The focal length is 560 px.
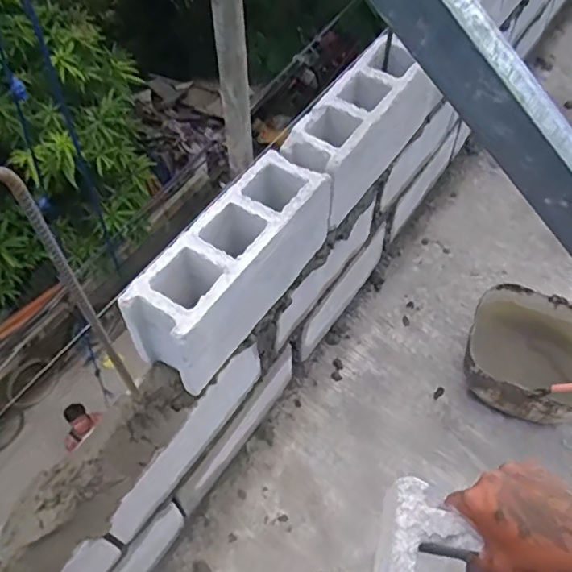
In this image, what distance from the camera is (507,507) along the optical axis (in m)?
0.424

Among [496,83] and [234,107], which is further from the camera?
[234,107]

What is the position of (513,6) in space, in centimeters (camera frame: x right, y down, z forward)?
(56.8, -69.7, 140.7)

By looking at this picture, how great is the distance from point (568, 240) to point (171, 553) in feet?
3.171

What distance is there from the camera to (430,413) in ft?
4.437

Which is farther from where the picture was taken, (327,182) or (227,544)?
(227,544)

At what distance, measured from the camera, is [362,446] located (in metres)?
1.309

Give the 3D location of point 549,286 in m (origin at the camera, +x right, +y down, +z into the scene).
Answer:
(0.743, 0.001, 1.587)

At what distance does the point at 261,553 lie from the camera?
1.165 m

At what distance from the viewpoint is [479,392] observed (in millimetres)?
1307

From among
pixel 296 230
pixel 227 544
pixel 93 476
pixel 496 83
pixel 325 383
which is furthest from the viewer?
pixel 325 383

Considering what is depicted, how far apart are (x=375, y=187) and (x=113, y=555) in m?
0.858

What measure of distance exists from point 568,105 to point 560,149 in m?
1.601

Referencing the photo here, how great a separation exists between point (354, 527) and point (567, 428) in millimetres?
563

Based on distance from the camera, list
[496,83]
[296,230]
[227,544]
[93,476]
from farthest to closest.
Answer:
[227,544] → [296,230] → [93,476] → [496,83]

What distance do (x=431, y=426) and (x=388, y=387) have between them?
13.6cm

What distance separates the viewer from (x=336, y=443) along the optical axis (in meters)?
1.310

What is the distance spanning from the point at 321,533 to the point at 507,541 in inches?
33.30

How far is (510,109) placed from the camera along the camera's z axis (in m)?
0.645

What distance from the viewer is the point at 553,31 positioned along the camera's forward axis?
82.83 inches

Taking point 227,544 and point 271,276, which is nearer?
point 271,276

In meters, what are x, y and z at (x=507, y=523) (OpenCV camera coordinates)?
(0.165, 0.177, 0.419)

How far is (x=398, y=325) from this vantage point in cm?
147.6
